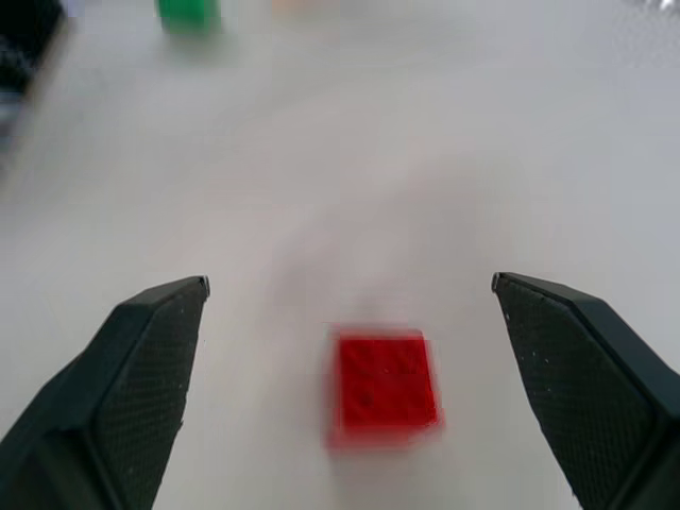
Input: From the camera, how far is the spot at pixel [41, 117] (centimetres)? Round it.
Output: I'd estimate 22 cm.
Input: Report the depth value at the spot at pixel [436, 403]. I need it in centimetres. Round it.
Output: Depth: 13 cm.
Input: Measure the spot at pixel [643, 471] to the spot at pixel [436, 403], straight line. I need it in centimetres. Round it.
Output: 7 cm
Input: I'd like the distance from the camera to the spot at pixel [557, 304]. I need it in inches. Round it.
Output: 3 in from the camera.
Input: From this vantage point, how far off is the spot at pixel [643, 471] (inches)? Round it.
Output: Looks like 2 in.
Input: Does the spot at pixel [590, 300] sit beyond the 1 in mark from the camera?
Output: Yes
